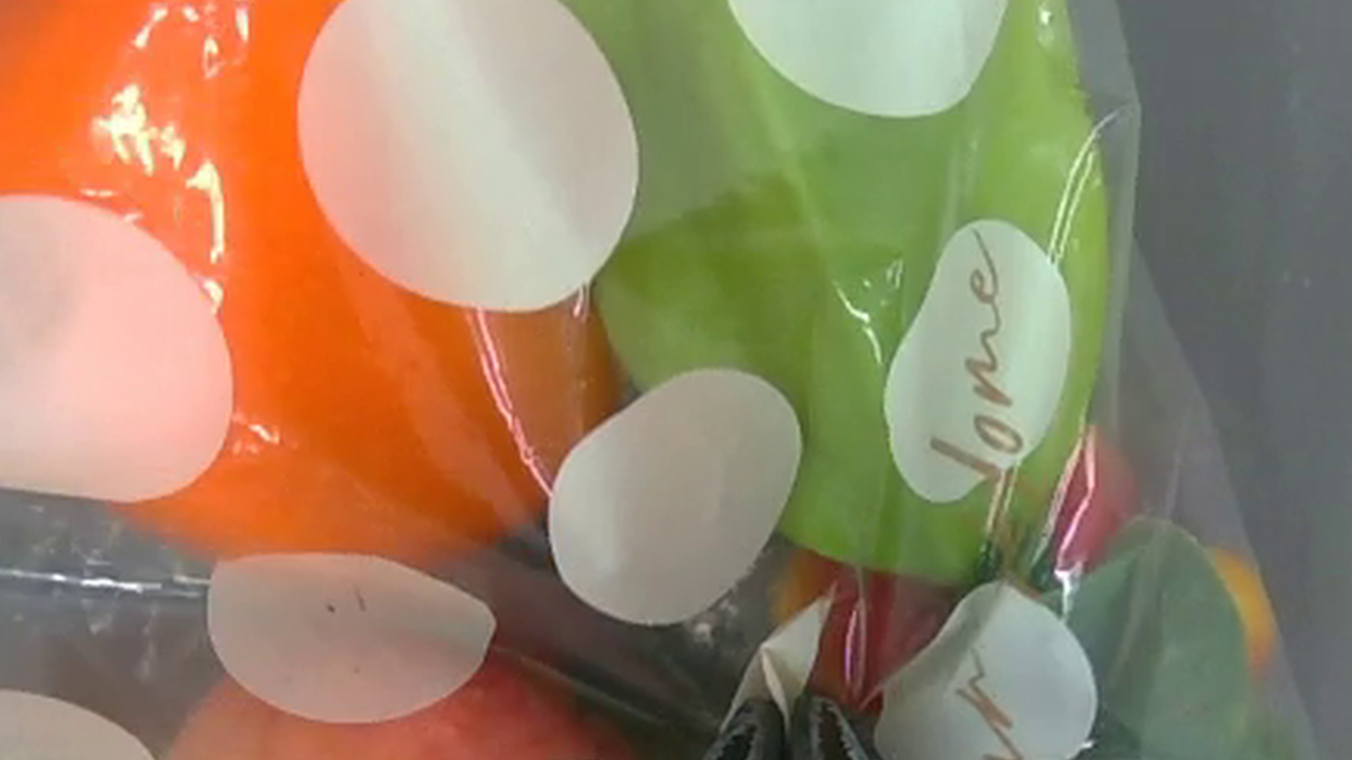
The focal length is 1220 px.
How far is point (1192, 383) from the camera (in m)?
0.17
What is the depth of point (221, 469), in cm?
11.8
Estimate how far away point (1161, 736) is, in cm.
14.8
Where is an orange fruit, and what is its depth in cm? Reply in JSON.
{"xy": [125, 69], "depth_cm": 10.6}
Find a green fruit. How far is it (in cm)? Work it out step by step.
Location: (795, 224)
Opposite edges: (631, 226), (1085, 99)
Span in pixels = √((1085 - 631)² + (226 - 99)²) = 471 px
Physical span ≈ 5.0 cm
Depth = focal length × physical span / span in pixels = 1220 × 5.0 / 471 = 13.0 cm
